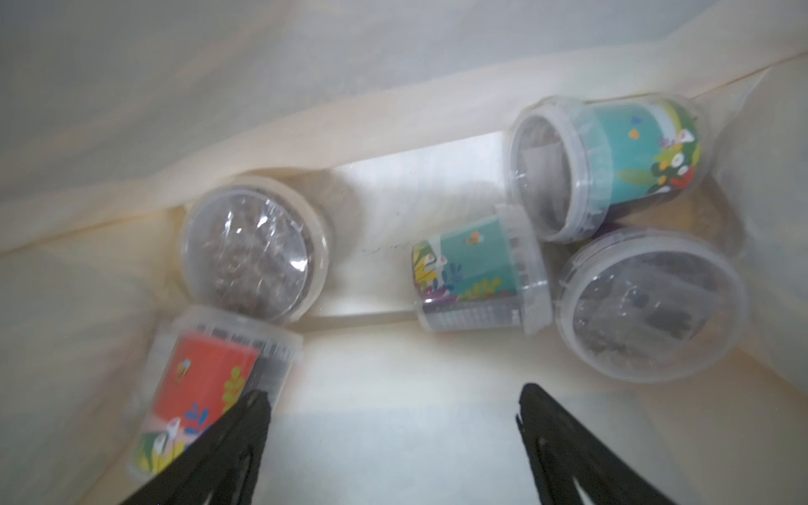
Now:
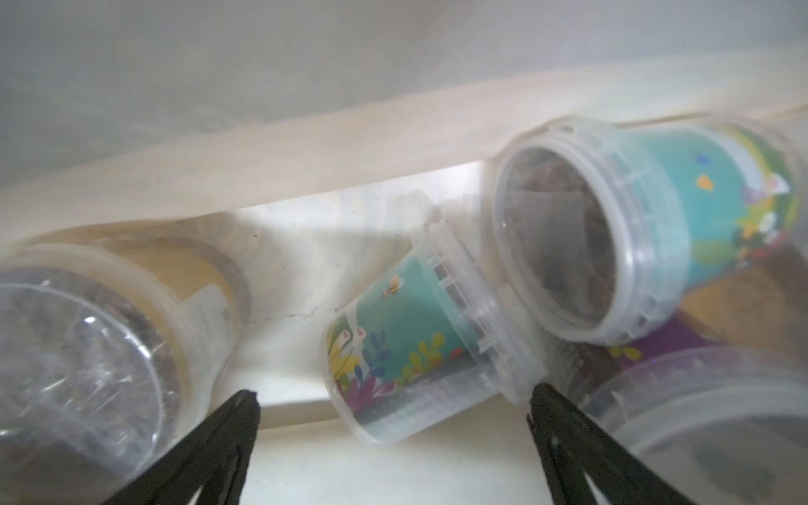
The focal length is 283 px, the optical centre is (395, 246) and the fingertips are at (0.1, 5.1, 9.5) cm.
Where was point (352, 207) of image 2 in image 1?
[409, 169]
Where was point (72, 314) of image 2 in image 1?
[266, 208]
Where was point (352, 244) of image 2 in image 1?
[408, 198]
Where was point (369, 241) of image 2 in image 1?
[421, 196]
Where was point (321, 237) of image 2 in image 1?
[387, 192]
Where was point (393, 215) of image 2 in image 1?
[438, 175]
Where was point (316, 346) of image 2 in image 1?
[381, 273]
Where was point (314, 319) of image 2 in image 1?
[380, 253]
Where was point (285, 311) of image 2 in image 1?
[359, 247]
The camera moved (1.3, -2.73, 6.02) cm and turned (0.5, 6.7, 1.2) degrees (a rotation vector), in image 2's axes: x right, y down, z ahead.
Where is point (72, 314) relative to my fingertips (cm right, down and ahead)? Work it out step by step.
In image 1: (266, 208)
Lens distortion: small
With the camera's turn undone = (266, 208) rotated by (-0.5, -6.7, -1.2) degrees = (223, 211)
Shift in x = 223 - 72 = 151 px
Pixels from centre = 223 - 395 = -172 px
Depth = (focal length · move right - pixels from centre · move ahead) / shift = (283 · 1.3 - (-172) · 6.02) / 151 = (367.9 - (-1035.44)) / 151 = 1403.34 / 151 = 9.3 cm
Right of the camera = (x - centre x) · depth / focal length = (72 - 395) · 9.3 / 283 = -10.6 cm
Down from the camera = (y - centre y) · depth / focal length = (314 - 246) · 9.3 / 283 = 2.2 cm
From the fingertips = (right, down, depth) - fingertips = (-10.6, 2.2, 9.3) - (0.1, 5.1, 9.5) = (-10.7, -2.9, -0.2) cm
Between the fingers? no
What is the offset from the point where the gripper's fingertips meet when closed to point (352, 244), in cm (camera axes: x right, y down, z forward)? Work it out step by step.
In image 1: (408, 198)
Lens distortion: small, but non-square pixels can throw off triangulation
Depth by eye ≈ 15.3 cm
Right of the camera = (x - centre x) · depth / focal length = (352 - 395) · 15.3 / 283 = -2.3 cm
Down from the camera = (y - centre y) · depth / focal length = (244 - 246) · 15.3 / 283 = -0.1 cm
From the fingertips = (right, down, depth) - fingertips = (-2.3, -0.1, 15.3) - (0.1, 5.1, 9.5) = (-2.4, -5.2, 5.8) cm
Between the fingers? no
